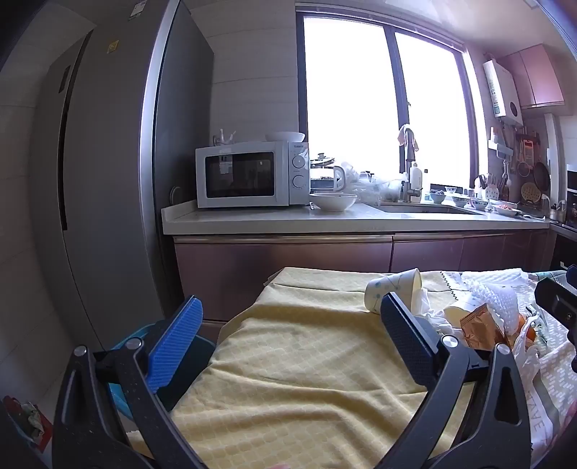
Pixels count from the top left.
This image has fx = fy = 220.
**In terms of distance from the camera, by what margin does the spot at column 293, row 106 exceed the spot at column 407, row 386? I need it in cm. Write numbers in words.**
Ninety-three centimetres.

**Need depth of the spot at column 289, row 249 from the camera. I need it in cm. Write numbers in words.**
Sixty-eight centimetres.

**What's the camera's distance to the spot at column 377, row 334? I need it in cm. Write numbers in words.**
Twenty-seven centimetres.

